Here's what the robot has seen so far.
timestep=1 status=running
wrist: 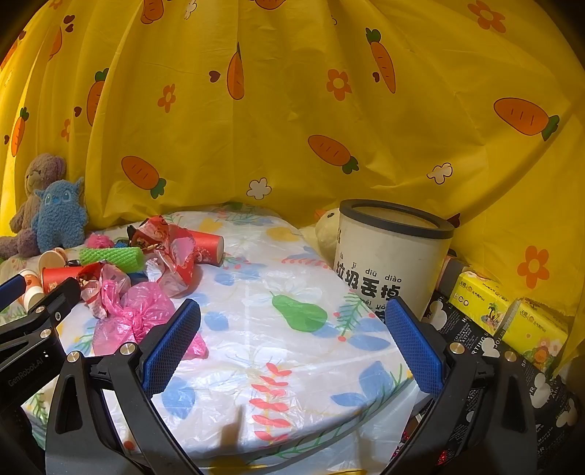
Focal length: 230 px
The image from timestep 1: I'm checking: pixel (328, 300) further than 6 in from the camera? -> yep
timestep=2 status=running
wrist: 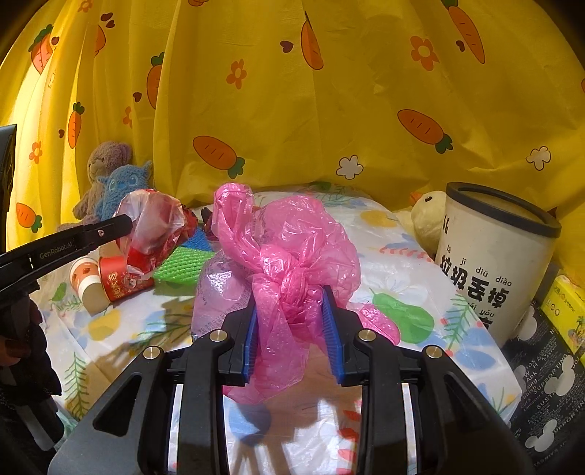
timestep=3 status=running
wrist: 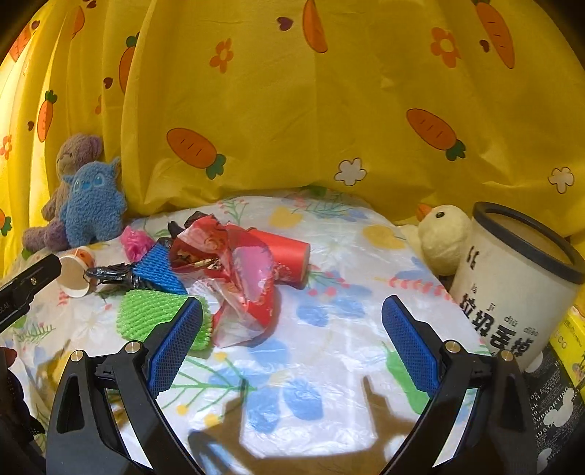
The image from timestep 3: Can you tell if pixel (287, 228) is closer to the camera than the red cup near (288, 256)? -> nope
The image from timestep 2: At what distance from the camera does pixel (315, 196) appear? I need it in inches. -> 21.9 in
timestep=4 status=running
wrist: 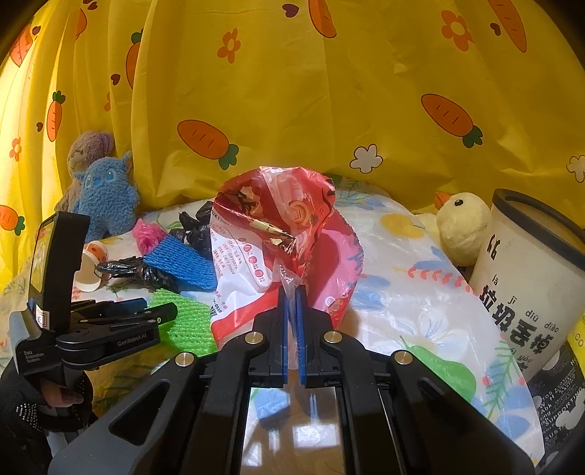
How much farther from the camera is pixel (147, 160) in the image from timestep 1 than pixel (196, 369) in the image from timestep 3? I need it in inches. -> 13.8 in
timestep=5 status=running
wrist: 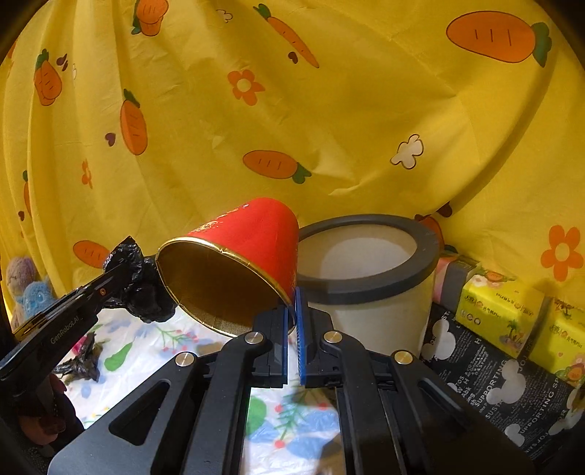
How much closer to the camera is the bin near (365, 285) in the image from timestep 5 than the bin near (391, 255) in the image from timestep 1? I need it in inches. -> 4.6 in
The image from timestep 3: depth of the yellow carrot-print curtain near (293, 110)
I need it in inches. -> 13.9 in
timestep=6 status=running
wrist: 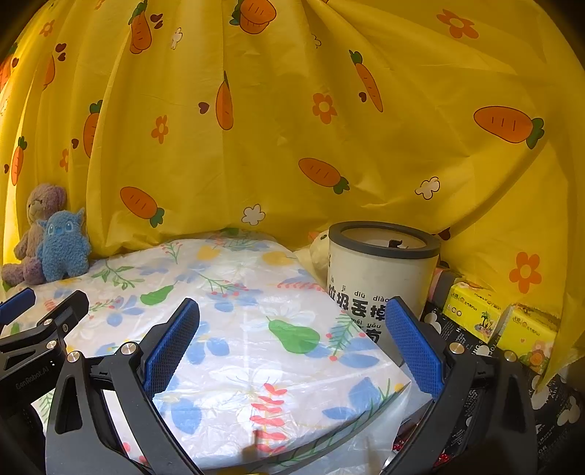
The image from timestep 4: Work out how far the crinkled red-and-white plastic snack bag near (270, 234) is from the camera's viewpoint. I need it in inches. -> 5.8 in
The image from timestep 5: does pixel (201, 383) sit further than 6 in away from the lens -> nope
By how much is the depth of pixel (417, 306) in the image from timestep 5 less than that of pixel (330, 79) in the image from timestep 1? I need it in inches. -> 10.1 in
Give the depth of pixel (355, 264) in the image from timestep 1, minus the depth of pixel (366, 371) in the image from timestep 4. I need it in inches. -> 11.0 in
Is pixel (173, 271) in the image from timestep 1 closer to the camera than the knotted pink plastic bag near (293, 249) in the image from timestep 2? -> nope
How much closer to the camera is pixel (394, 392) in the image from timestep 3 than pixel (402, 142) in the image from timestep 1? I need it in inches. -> 13.1 in
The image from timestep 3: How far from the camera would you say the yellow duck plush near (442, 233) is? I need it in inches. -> 13.5 in
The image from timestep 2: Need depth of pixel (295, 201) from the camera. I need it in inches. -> 5.8 in
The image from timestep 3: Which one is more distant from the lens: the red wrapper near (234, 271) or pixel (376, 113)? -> pixel (376, 113)
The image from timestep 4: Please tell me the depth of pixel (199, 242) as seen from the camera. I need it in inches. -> 11.4 in
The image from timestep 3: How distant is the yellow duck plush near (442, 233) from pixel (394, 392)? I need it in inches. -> 12.1 in
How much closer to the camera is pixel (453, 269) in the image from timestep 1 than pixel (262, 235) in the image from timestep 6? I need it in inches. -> 11.2 in
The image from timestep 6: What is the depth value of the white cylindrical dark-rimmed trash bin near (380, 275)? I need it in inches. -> 12.4 in
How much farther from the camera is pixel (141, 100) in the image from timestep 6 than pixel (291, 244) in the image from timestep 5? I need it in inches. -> 12.7 in
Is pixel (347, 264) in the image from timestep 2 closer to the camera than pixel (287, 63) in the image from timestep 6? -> yep
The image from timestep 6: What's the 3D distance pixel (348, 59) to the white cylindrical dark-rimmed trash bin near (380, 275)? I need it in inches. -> 21.0 in
